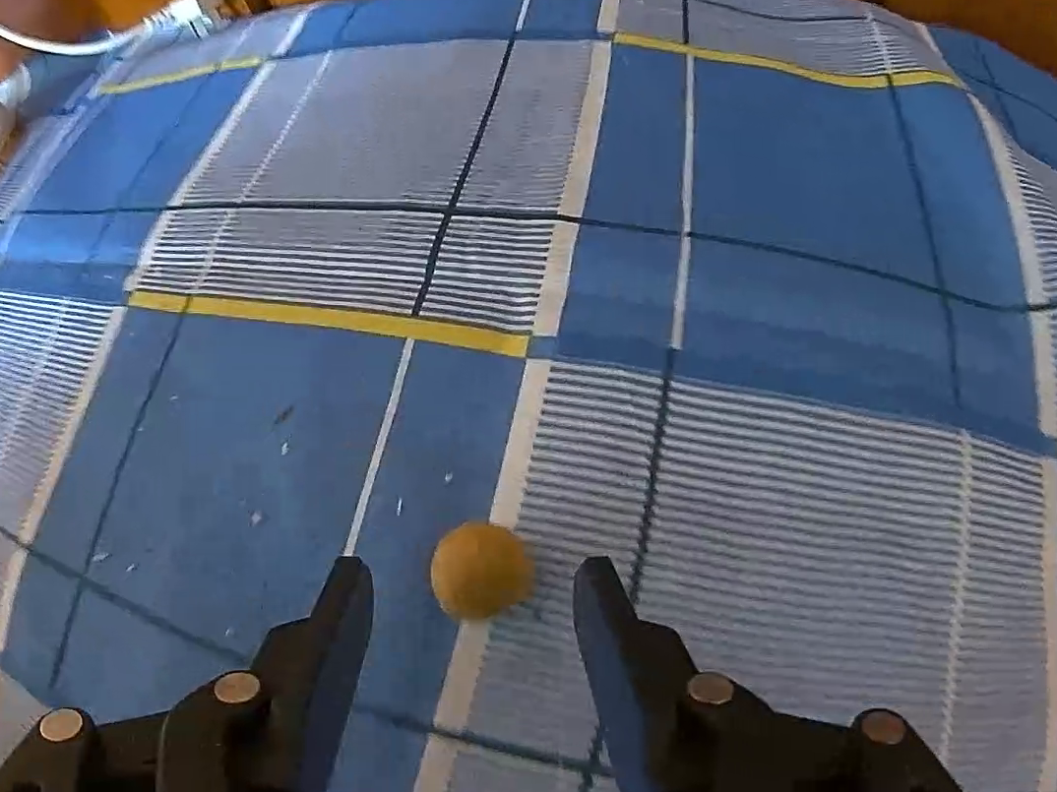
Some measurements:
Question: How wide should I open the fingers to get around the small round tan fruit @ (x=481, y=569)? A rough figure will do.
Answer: About 2 centimetres.

